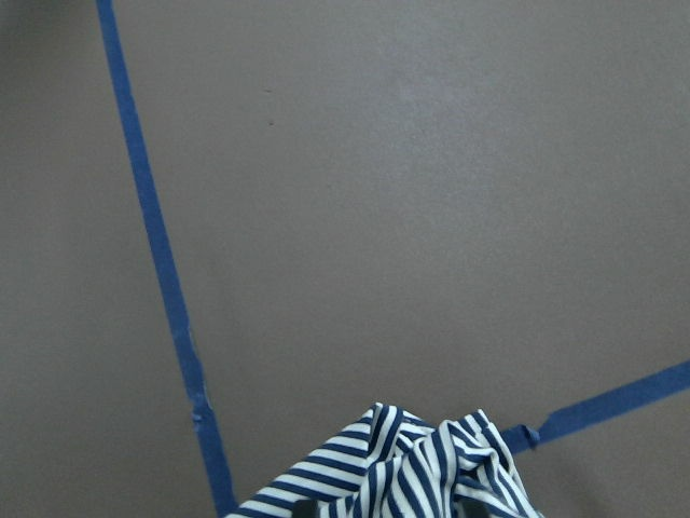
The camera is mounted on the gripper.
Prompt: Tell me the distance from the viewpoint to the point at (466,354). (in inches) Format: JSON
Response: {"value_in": 8.5}

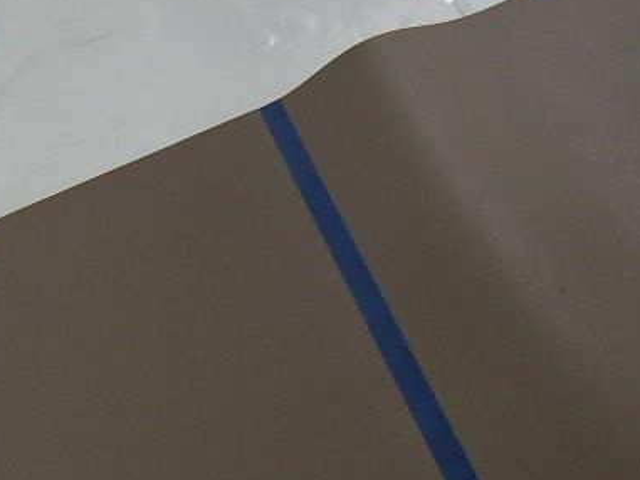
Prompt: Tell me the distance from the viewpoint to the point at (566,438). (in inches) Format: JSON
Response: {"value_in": 9.9}

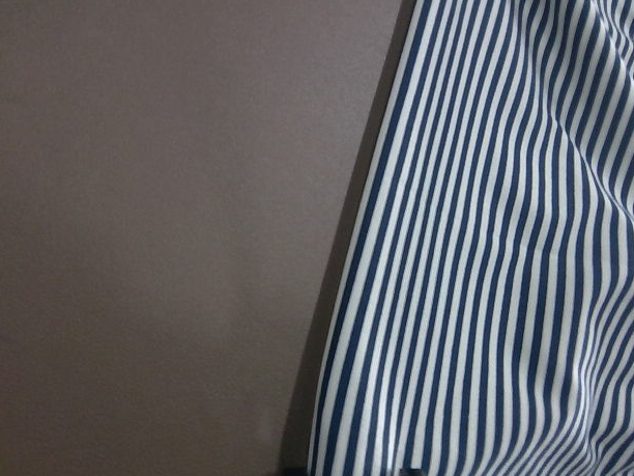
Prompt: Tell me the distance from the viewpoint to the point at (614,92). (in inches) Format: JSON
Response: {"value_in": 8.2}

